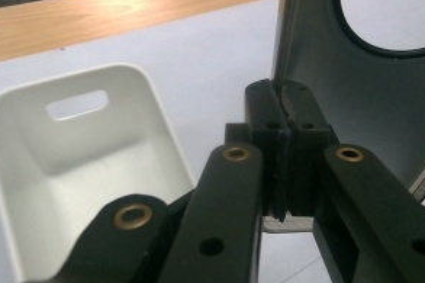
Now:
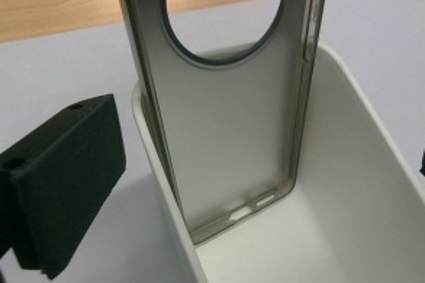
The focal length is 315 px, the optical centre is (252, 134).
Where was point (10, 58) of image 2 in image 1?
out of view
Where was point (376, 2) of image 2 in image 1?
[263, 18]
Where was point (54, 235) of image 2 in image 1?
on the gripper
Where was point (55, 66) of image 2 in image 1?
out of view
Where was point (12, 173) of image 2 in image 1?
on the gripper
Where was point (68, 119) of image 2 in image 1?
on the gripper
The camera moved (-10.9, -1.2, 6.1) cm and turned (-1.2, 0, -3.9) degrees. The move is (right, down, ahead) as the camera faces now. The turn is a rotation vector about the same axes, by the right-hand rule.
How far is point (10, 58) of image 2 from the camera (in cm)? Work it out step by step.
Match in image 1: out of view, so can't triangulate
Depth by eye ≈ 21.2 cm
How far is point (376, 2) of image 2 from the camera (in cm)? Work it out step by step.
Match in image 1: (263, 18)
Lens distortion: small
With the camera's turn undone = (263, 18) rotated by (1.2, 0, 3.9) degrees = (271, 11)
Shift in x = 271 - 376 = -105 px
Pixels from centre = 271 - 252 = 19 px
Depth = (focal length · move right - pixels from centre · move ahead) / shift = (315 · (-10.9) - 19 · 6.1) / (-105) = (-3433.5 - 115.9) / (-105) = -3549.4 / (-105) = 33.8 cm
